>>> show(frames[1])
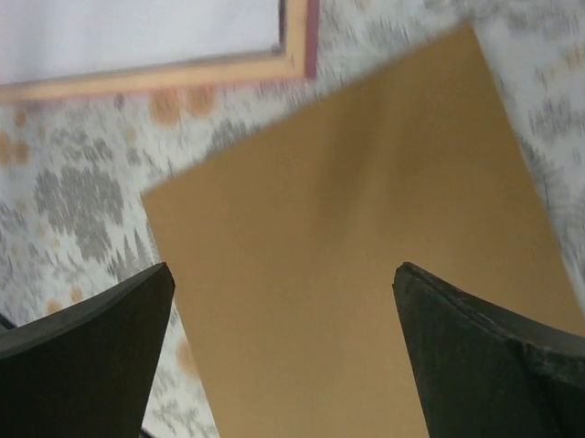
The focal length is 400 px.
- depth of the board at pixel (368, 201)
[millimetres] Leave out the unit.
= 278
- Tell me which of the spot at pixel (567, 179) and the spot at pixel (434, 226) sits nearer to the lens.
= spot at pixel (567, 179)
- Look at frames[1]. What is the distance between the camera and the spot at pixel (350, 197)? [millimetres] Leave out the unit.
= 283
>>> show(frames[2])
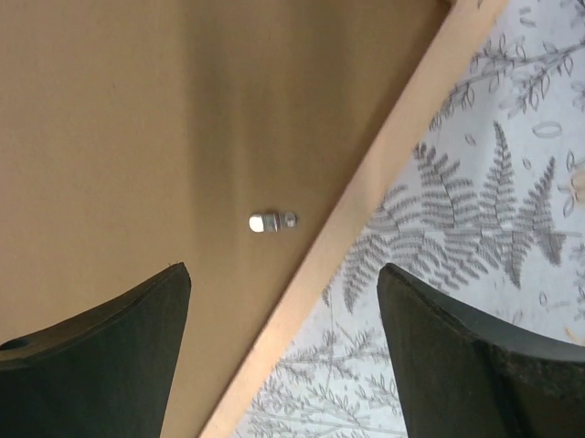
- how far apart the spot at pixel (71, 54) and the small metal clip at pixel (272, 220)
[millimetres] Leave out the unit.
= 132
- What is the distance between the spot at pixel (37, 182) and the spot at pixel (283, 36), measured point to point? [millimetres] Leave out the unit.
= 162
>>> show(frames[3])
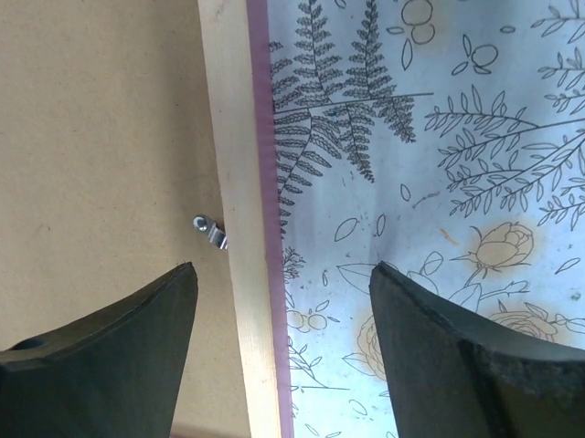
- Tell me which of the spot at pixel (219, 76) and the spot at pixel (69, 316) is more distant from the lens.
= spot at pixel (69, 316)
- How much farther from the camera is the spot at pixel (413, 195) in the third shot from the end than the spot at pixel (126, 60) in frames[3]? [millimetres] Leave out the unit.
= 118
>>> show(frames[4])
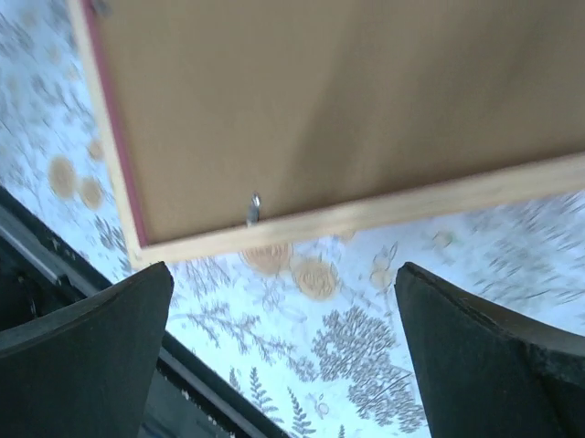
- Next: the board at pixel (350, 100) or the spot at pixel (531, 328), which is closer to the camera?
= spot at pixel (531, 328)
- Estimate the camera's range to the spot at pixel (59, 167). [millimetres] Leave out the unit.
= 352
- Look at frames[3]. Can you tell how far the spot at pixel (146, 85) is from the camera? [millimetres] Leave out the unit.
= 148
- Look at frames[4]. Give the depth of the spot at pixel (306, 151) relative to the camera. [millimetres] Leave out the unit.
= 244
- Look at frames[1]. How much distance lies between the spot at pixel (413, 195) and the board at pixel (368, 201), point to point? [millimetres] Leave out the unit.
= 31
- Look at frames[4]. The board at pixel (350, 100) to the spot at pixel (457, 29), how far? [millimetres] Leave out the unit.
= 63
